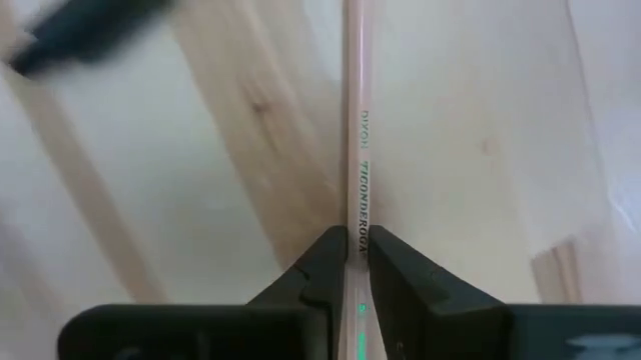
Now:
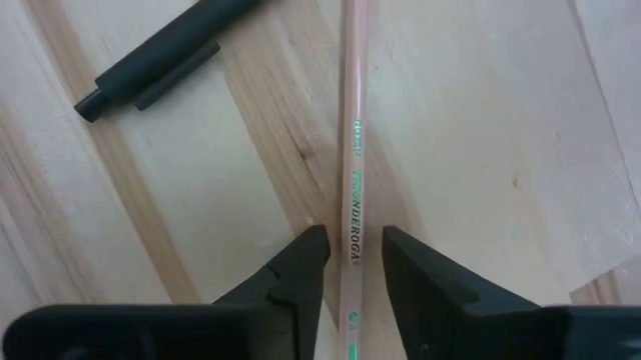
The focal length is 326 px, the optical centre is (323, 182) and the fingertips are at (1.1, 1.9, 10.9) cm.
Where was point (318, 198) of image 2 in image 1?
[274, 156]
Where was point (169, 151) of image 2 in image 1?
[108, 111]
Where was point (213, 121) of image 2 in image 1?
[158, 75]
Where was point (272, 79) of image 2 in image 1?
[225, 24]
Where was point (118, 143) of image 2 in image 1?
[48, 102]
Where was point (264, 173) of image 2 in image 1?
[216, 133]
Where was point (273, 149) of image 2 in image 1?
[226, 107]
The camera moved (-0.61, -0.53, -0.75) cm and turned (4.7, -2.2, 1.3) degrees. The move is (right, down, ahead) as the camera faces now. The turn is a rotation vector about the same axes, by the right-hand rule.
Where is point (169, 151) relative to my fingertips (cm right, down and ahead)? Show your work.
In image 1: (108, 111)
Lens distortion: small
Without the rotation = (108, 111) rotated by (-4.7, 2.2, -1.3) degrees = (127, 144)
Parallax in x = 127 − 169 = -42 px
Pixels from centre = 127 − 323 = -196 px
Depth = (focal length × move right − pixels from centre × move ahead) ÷ parallax = (326 × (-0.61) − (-196) × (-0.75)) ÷ (-42) = (-198.86 − 147) ÷ (-42) = -345.86 ÷ (-42) = 8.2 cm
Right of the camera = (x − centre x) × depth ÷ focal length = (169 − 323) × 8.2 ÷ 326 = -3.9 cm
Down from the camera = (y − centre y) × depth ÷ focal length = (151 − 182) × 8.2 ÷ 326 = -0.8 cm
From the fingertips = (right, down, depth) − fingertips = (-3.9, -0.8, 8.2) − (1.1, 1.9, 10.9) = (-5.0, -2.7, -2.7) cm
Would closing now pinch that exact spot? no
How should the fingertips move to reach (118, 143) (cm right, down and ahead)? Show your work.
In image 1: (48, 102)
Lens distortion: small
Without the rotation = (48, 102) rotated by (-4.7, 2.2, -1.3) degrees = (71, 138)
Parallax in x = 71 − 118 = -47 px
Pixels from centre = 71 − 323 = -252 px
Depth = (focal length × move right − pixels from centre × move ahead) ÷ parallax = (326 × (-0.61) − (-252) × (-0.75)) ÷ (-47) = (-198.86 − 189) ÷ (-47) = -387.86 ÷ (-47) = 8.3 cm
Right of the camera = (x − centre x) × depth ÷ focal length = (118 − 323) × 8.3 ÷ 326 = -5.2 cm
Down from the camera = (y − centre y) × depth ÷ focal length = (143 − 182) × 8.3 ÷ 326 = -1.0 cm
From the fingertips = (right, down, depth) − fingertips = (-5.2, -1.0, 8.3) − (1.1, 1.9, 10.9) = (-6.3, -2.9, -2.6) cm
Would closing now pinch that exact spot? no
